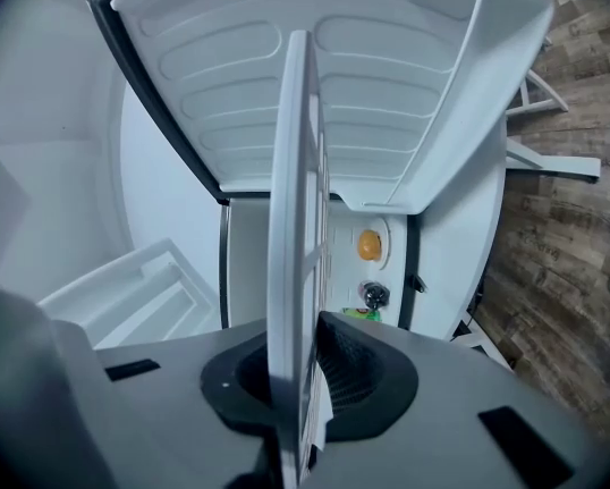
If you measured from the camera, would the surface at (246, 199) or the surface at (231, 102) be closer?
[A] the surface at (231, 102)
[B] the surface at (246, 199)
Answer: A
How far from the camera would you say the surface at (350, 293) is?
[A] 93.8 cm
[B] 56.3 cm
Answer: B
What's the depth of the surface at (412, 313) in this frame?
[A] 13.4 cm
[B] 35.8 cm
[C] 58.4 cm
[D] 21.9 cm
Answer: B
How far into the scene is the surface at (363, 75), counting from the camera?
[A] 2.8 cm
[B] 5.7 cm
[C] 11.5 cm
Answer: C
Does the surface at (189, 217) fall at a range of less than 200 cm from the camera?
[A] No
[B] Yes
Answer: B
